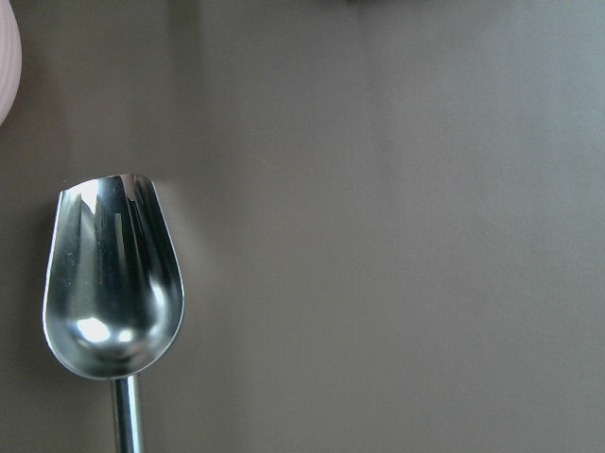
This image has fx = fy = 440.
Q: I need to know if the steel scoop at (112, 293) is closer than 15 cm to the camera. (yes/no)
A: no
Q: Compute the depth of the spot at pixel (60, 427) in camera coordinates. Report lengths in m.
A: 0.337
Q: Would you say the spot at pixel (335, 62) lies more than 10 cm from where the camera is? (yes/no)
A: yes
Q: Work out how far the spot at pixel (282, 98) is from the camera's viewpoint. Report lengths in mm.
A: 340
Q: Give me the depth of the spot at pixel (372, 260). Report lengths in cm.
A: 34.0
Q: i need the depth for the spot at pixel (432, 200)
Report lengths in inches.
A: 13.4
